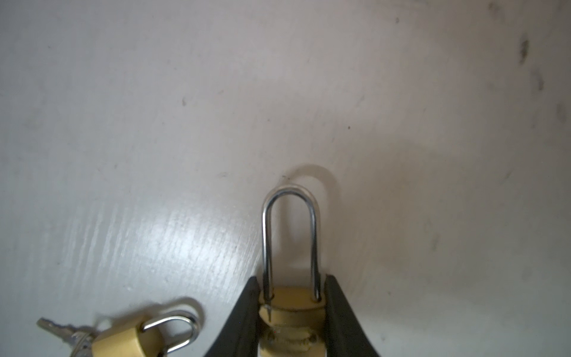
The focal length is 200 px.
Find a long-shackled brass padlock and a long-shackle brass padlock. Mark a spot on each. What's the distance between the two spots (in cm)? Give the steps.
Long-shackled brass padlock: pixel (292, 306), depth ≈ 8.4 cm
Long-shackle brass padlock: pixel (133, 339), depth ≈ 9.2 cm
Offset across the image ≈ 7.5 cm
Depth offset = 9.2 - 8.4 = 0.8 cm
Total distance = sqrt(offset across the image^2 + depth offset^2) = sqrt(7.5^2 + 0.8^2) = 7.5 cm
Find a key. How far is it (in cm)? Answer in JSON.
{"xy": [78, 337], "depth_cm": 10.2}
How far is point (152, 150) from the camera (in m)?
0.088
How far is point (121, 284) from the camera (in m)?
0.098
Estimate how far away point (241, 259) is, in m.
0.097
